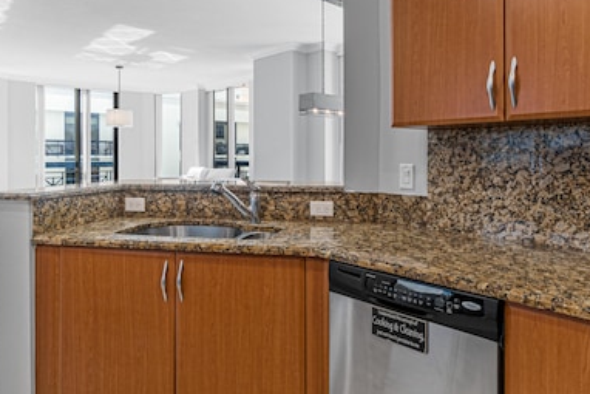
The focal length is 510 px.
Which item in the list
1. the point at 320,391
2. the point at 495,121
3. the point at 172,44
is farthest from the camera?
the point at 172,44

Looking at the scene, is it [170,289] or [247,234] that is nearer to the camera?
[170,289]

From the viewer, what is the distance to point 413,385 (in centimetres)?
157

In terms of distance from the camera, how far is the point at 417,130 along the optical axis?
2250 millimetres

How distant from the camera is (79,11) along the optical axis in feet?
16.7

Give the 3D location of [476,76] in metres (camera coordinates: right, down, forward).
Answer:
(0.59, -0.39, 1.61)

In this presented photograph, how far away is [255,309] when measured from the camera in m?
1.94

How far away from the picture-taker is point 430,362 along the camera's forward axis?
1512mm

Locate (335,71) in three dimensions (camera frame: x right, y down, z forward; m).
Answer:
(0.58, -1.78, 7.04)

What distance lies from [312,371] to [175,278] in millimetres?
624

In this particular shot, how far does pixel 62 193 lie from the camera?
2.31 meters

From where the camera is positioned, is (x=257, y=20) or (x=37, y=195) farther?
(x=257, y=20)

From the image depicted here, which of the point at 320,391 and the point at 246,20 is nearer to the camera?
the point at 320,391

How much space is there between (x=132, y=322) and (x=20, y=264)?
0.55 m

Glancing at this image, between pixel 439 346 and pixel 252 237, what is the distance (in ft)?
3.67

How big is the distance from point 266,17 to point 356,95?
3.33m

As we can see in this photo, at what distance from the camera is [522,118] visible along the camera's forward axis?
4.96 feet

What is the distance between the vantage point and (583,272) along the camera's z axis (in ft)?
4.65

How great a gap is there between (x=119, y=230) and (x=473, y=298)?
5.13ft

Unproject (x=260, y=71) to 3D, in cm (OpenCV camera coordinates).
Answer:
(-51, -185, 736)

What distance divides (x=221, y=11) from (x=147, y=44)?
1857mm

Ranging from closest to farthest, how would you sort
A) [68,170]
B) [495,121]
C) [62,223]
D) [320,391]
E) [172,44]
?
[495,121], [320,391], [62,223], [172,44], [68,170]

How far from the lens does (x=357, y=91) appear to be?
2.46 meters
